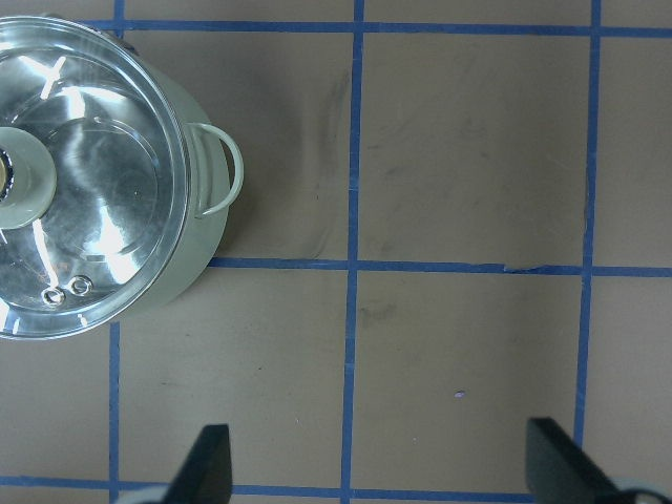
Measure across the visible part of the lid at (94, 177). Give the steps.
Physical size: about 21.9 cm
Opposite edges: (94, 30), (94, 326)
Size in the image = 326 - 30 = 296 px
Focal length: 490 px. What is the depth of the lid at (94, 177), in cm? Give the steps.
Depth = focal length * physical size / size in the image = 490 * 21.9 / 296 = 36.3 cm
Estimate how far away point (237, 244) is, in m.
0.493
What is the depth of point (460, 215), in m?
0.487
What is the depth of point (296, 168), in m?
0.488
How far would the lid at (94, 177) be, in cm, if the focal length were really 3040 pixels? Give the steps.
Depth = focal length * physical size / size in the image = 3040 * 21.9 / 296 = 224.9 cm
